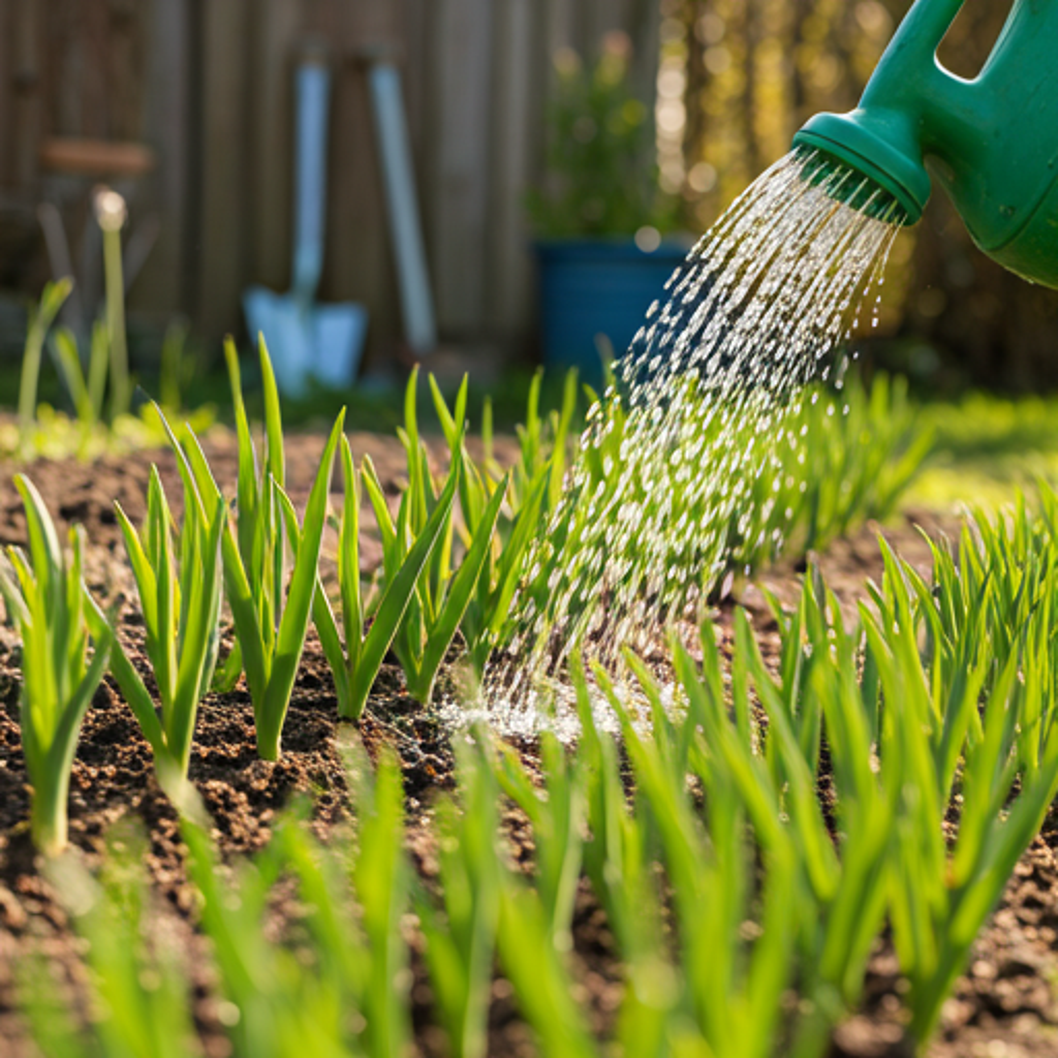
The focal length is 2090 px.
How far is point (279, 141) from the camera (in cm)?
501.6
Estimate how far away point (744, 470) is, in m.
2.914
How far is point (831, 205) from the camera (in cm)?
268.8
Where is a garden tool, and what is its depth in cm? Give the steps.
Pixel: (296, 308)
Opposite edges: (304, 391), (313, 48)
Size in pixels = sqrt((313 - 304)^2 + (391 - 48)^2) = 343 px
True size ≈ 80.4 cm
Distance = focal length * true size / size in pixels = 2090 * 80.4 / 343 = 489.9 cm
